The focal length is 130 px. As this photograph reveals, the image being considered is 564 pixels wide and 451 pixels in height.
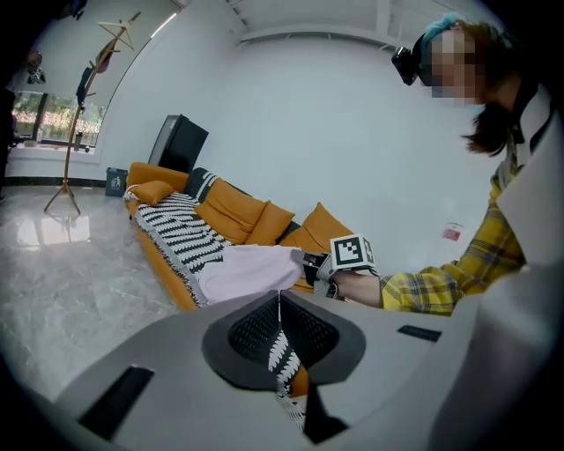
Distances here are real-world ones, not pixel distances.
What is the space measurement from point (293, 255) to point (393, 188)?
828 mm

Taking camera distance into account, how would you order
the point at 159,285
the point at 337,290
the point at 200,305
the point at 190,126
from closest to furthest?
the point at 337,290
the point at 200,305
the point at 159,285
the point at 190,126

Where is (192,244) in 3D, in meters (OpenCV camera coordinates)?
(-0.416, 0.090, 0.584)

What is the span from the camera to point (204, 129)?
4.073 feet

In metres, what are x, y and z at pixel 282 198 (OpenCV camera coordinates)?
(0.033, -0.198, 0.947)

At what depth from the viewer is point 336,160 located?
0.80 metres

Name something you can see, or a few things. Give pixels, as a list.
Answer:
- black-and-white patterned strip (284, 352)

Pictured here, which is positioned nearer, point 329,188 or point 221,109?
point 329,188

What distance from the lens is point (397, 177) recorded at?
25.77 inches

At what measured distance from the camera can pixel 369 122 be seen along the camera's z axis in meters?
0.69

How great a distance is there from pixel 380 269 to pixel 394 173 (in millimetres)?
630

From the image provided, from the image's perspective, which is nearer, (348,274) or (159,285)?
(348,274)

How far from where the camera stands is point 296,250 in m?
0.34

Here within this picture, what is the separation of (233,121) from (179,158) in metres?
0.67

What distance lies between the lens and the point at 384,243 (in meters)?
0.71

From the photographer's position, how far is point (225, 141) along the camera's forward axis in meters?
1.13

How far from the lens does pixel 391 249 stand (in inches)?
27.06

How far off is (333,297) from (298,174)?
82.6 centimetres
